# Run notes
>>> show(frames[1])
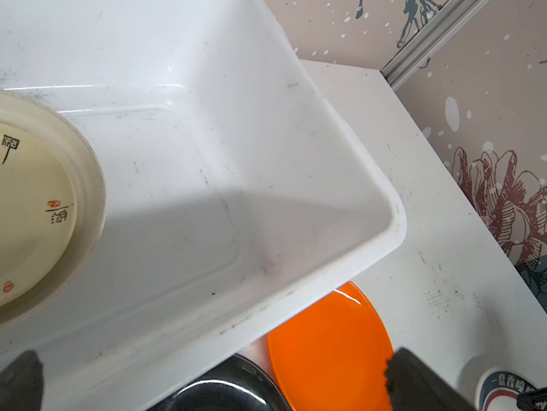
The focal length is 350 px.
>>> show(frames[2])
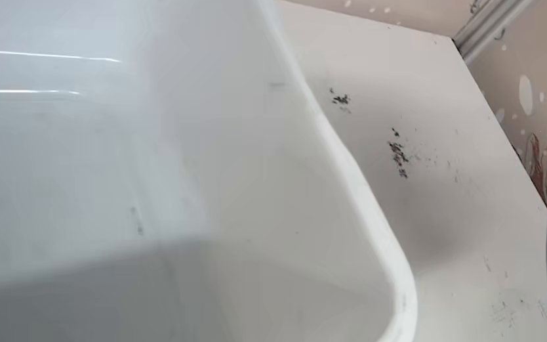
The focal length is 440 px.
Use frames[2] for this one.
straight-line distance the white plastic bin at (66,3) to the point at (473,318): 0.431 metres
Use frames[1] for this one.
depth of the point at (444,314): 0.516 metres
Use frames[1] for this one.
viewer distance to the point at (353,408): 0.368 metres
